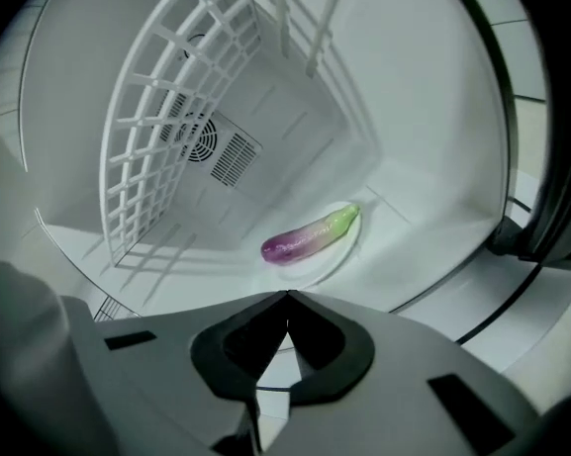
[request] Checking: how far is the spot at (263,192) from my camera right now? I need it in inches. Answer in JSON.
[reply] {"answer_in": 10.0}
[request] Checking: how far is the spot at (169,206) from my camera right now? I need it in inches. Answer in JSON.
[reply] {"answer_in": 10.1}
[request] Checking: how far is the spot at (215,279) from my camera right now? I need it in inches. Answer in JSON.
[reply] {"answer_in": 10.7}
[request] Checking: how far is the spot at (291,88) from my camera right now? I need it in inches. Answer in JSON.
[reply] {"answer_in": 6.0}
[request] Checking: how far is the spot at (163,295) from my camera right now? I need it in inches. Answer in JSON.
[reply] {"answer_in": 7.4}
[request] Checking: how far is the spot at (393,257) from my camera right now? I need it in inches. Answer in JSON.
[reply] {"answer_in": 4.6}
